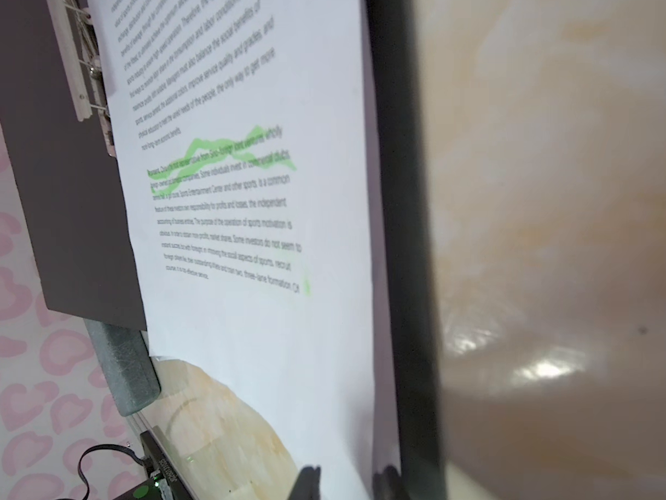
Input: Tell me the distance from the viewpoint to the surface at (412, 356). A rough figure will do.
Output: 0.09 m.
Input: How much more depth does the surface at (226, 233) have than the surface at (644, 50)? A rough figure will do.
Output: 0.09 m.
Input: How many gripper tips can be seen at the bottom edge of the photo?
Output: There are two gripper tips at the bottom edge.
Input: please estimate depth for the surface at (16, 422)
A rough figure will do.
Output: 0.57 m.
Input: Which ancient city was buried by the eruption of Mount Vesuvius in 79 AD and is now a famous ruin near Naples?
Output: The city was Pompeii.
Input: What is the depth value of the point located at (243, 203)? A rough figure will do.
Output: 0.13 m.
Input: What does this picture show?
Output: A printed page with some text marked in green lies with a dark clipboard-like board on a glossy, marbled beige surface, with a pink heart pattern visible at the left.
